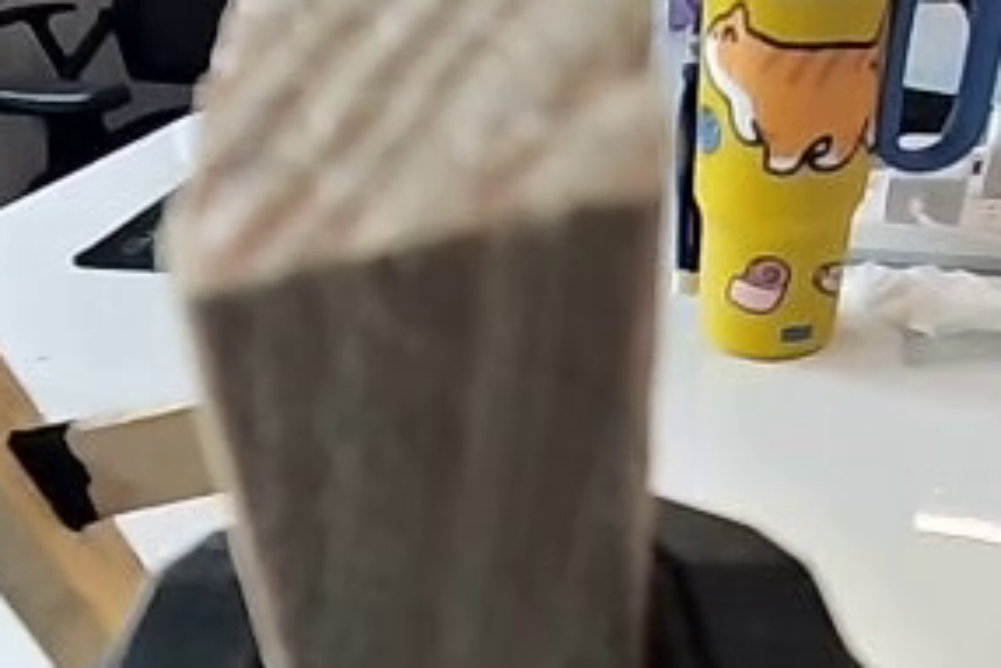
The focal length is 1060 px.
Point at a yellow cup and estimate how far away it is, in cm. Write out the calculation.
Position in the image: (803, 127)
Opposite edges: (696, 117), (983, 131)
Apparent span = sqrt((983 - 696)^2 + (131 - 117)^2) = 287 px
Actual span ≈ 13.6 cm
Depth = focal length * actual span / apparent span = 1060 * 13.6 / 287 = 50.2 cm
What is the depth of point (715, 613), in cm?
6.7
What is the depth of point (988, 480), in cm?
45.4
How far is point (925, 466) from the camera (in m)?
0.47
